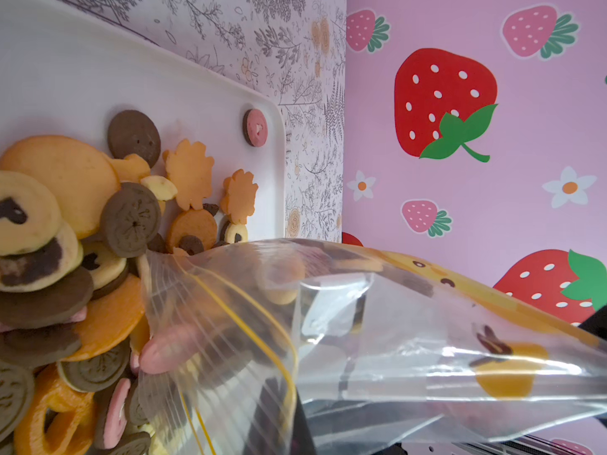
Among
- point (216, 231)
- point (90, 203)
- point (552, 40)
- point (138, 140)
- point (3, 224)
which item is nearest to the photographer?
point (3, 224)

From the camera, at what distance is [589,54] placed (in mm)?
465

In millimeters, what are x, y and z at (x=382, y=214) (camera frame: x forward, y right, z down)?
(641, 172, -25)

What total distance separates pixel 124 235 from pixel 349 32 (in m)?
0.611

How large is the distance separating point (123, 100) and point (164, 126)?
0.027 m

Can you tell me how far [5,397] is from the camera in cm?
9.1

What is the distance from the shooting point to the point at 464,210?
57.6cm

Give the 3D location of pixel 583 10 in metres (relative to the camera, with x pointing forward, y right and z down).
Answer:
(0.456, 0.414, -0.303)

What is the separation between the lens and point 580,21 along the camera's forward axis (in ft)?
1.508

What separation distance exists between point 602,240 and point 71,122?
2.367ft

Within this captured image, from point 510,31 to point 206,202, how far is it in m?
0.573

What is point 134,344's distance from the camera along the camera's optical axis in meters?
0.136

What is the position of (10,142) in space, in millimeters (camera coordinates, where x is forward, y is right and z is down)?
(103, -117, -32)

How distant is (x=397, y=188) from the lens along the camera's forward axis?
0.615 m

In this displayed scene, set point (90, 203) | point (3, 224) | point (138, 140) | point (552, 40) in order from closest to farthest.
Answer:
point (3, 224) < point (90, 203) < point (138, 140) < point (552, 40)

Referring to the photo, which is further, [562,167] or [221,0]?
[562,167]

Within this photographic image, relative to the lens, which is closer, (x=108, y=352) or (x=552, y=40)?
(x=108, y=352)

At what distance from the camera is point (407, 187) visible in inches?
23.88

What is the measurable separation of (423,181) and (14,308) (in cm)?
61.7

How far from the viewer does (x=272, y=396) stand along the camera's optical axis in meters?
0.081

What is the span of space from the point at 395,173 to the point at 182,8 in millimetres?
506

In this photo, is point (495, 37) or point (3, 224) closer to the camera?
point (3, 224)

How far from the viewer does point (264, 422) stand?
0.071 m
